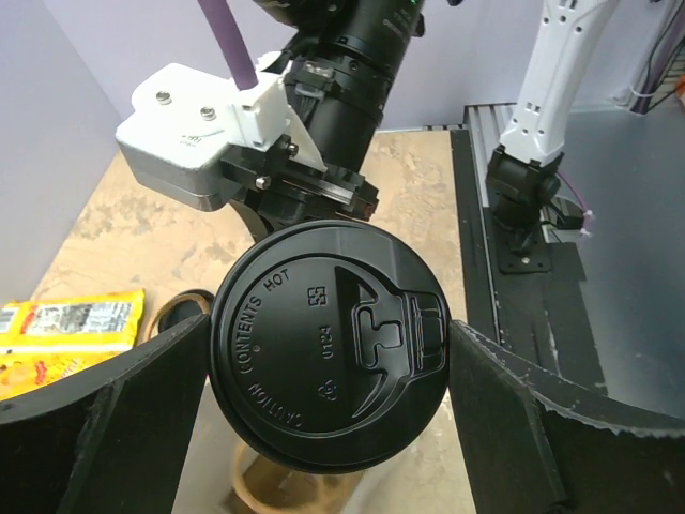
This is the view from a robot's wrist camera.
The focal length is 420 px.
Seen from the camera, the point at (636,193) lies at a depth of 64.4 cm.
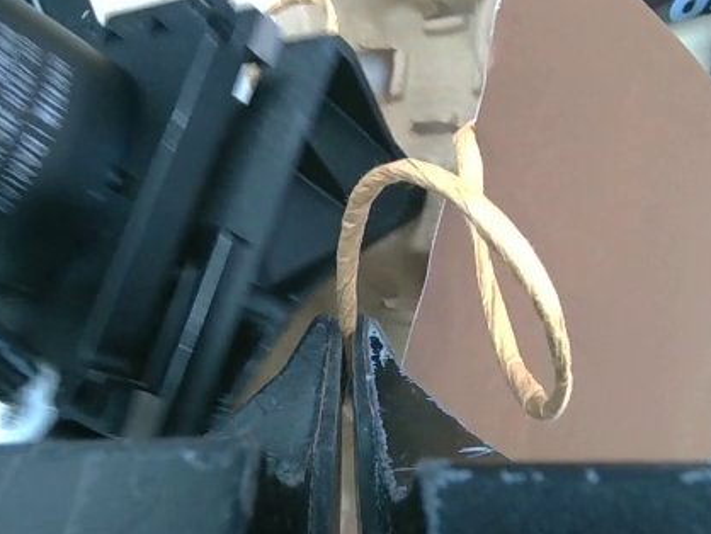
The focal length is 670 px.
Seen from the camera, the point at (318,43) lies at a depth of 15.1 cm.
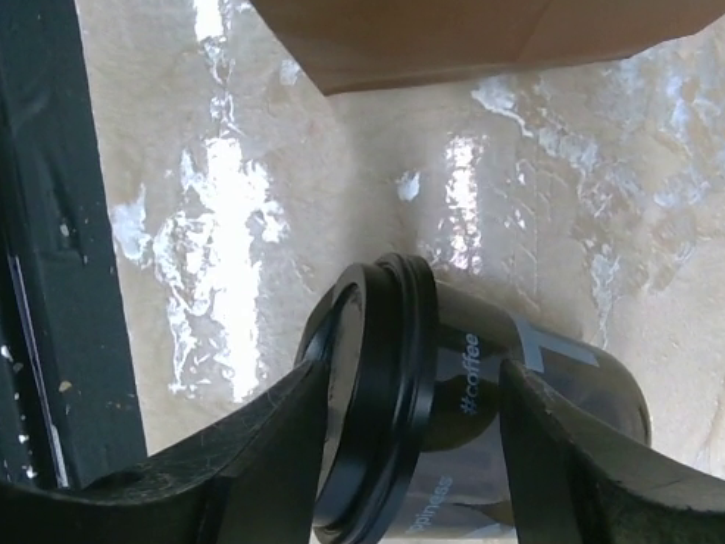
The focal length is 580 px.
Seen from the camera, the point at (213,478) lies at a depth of 7.5 cm.
